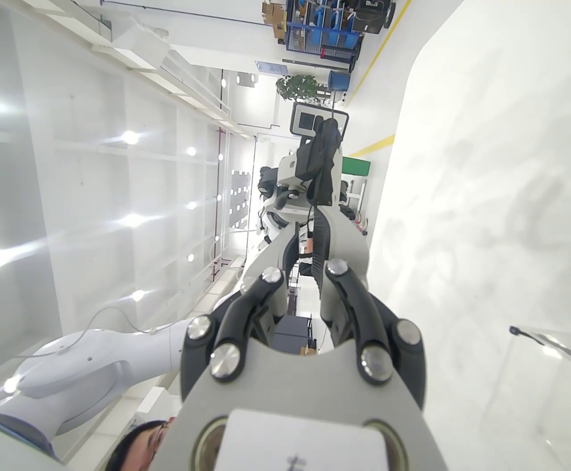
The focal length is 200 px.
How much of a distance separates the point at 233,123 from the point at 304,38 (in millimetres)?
3161

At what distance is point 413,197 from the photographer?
352mm

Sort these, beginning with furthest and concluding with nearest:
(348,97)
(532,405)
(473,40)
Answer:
(348,97) > (473,40) > (532,405)

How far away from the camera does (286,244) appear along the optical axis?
4.13 inches

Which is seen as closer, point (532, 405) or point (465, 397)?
point (532, 405)

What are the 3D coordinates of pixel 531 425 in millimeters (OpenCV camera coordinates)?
(172, 154, 146)

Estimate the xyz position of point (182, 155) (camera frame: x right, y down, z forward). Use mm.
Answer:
(-3213, -1719, 5299)

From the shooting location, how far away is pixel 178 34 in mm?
4579

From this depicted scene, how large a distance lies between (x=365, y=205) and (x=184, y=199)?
4859 millimetres

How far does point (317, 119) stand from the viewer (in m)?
0.229

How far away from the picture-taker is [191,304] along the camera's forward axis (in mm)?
5837

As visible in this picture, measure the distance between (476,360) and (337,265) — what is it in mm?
228

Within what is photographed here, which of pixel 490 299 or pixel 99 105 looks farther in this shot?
pixel 99 105

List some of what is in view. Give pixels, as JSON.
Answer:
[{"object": "zip tie", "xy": [331, 107]}]

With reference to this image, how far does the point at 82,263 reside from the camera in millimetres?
3509

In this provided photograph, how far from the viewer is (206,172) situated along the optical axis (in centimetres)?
605.9

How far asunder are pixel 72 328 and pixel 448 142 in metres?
5.575

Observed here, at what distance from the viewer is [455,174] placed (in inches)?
10.35
